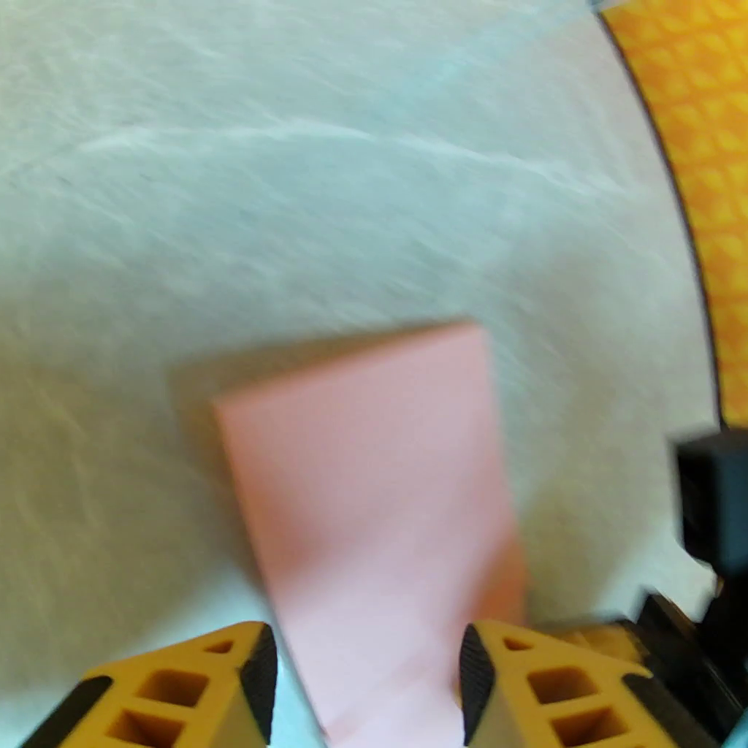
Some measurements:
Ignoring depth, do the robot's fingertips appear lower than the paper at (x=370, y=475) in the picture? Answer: Yes.
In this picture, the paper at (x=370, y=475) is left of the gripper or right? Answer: right
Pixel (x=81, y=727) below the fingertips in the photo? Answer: Yes.
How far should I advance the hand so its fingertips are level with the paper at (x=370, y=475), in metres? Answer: Approx. 0.049 metres.
